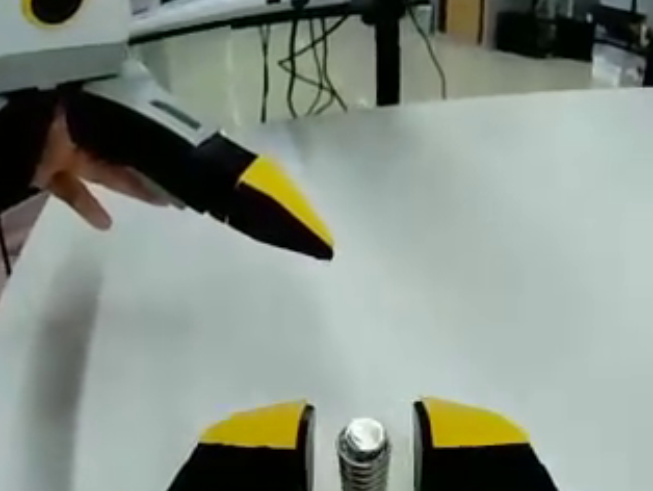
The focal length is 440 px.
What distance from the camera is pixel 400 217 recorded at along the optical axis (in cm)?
31.3

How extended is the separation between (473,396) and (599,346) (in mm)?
79

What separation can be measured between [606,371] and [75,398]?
267 mm

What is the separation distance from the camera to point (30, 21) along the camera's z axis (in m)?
0.123

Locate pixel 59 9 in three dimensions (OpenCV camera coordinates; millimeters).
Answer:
(-105, -88, 129)

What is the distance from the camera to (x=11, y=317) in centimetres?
24.0

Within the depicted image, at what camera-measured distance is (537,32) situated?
14.125ft

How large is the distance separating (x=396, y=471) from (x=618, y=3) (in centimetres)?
629.4

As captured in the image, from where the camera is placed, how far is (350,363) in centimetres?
20.8

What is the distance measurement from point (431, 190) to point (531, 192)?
8.4 cm

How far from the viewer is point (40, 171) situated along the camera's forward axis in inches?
7.53

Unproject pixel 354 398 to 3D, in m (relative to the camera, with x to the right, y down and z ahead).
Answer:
(0.012, 0.069, 0.191)

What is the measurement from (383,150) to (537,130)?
0.628 ft

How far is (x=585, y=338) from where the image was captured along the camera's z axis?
203 millimetres

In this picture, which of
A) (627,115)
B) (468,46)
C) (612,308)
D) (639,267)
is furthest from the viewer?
(468,46)

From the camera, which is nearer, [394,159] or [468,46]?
[394,159]

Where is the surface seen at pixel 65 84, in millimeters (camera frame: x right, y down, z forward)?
(-117, -69, 161)

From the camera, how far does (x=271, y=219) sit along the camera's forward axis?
176mm

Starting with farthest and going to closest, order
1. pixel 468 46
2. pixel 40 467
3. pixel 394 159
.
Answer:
1. pixel 468 46
2. pixel 394 159
3. pixel 40 467

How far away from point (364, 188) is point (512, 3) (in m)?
5.289

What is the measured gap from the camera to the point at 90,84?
0.549 ft

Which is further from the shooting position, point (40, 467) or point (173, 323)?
point (173, 323)

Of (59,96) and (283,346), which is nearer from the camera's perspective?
(59,96)
